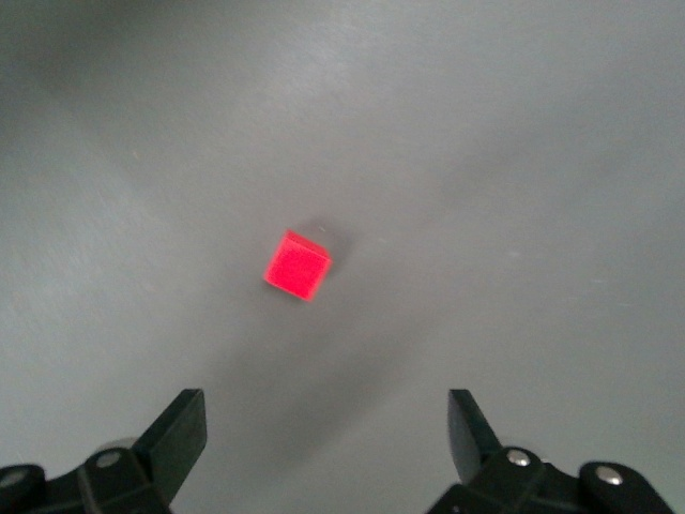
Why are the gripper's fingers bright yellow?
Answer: The gripper's fingers are black, not bright yellow.
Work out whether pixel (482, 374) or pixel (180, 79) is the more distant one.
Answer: pixel (482, 374)
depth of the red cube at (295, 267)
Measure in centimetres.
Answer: 28.4
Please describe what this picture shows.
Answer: The picture shows a small red cube resting on a plain grey surface, with the two black fingers of a gripper visible at the bottom edge.
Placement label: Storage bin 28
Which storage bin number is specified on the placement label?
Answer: Storage bin 28
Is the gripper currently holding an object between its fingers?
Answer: No, there is nothing held between the gripper's fingers.
